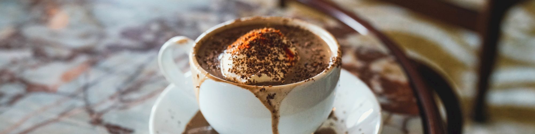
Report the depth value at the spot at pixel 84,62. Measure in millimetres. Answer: Along the camera's viewing axis, the spot at pixel 84,62 is 464 millimetres out.
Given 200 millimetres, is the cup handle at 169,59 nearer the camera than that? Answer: No.
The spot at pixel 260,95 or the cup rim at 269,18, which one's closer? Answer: Looking at the cup rim at 269,18 and the spot at pixel 260,95, the camera sits closer to the spot at pixel 260,95.
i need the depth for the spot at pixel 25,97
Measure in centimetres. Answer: The camera is separated from the spot at pixel 25,97 by 43 centimetres.
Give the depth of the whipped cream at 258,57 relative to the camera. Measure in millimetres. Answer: Relative to the camera, the whipped cream at 258,57 sits at a depth of 344 millimetres.
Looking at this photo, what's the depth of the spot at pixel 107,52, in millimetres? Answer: The estimated depth of the spot at pixel 107,52 from the camera is 478 millimetres.
